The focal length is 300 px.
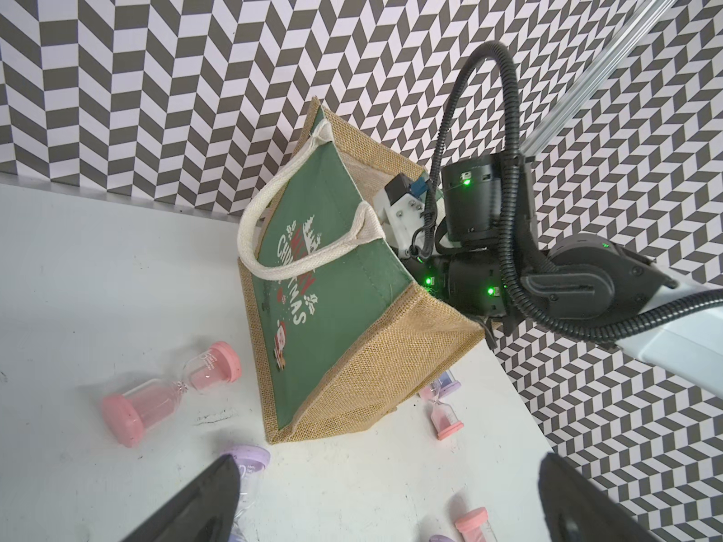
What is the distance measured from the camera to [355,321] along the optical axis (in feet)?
0.770

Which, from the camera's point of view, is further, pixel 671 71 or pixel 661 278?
pixel 671 71

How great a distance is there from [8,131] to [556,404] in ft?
3.100

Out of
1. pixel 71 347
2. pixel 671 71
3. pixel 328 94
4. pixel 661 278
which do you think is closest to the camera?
pixel 661 278

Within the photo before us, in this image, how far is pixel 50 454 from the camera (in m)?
0.223

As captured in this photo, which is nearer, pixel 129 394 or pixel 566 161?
pixel 129 394

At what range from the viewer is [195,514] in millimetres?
71

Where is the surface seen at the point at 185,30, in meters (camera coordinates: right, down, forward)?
(-0.180, -0.229, 0.317)

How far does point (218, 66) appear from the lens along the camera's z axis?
349mm

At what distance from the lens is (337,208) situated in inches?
10.20

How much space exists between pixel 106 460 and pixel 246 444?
10.9 centimetres

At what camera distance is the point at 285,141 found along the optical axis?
17.55 inches

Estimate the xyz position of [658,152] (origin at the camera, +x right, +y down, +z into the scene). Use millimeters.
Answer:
(535, -200, 545)

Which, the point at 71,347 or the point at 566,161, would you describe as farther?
the point at 566,161

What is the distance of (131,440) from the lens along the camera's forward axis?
0.235 meters

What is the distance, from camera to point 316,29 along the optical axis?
36.4 centimetres

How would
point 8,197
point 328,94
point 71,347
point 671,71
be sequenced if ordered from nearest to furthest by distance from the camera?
point 71,347 < point 8,197 < point 328,94 < point 671,71

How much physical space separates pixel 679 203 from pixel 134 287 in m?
0.830

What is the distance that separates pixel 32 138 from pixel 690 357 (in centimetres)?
60.9

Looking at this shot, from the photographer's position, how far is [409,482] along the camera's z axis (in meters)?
0.376

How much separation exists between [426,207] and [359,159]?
14.2 centimetres

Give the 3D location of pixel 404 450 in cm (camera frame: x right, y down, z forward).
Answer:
(5.8, 22.7, 40.1)

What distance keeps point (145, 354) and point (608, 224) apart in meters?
0.782
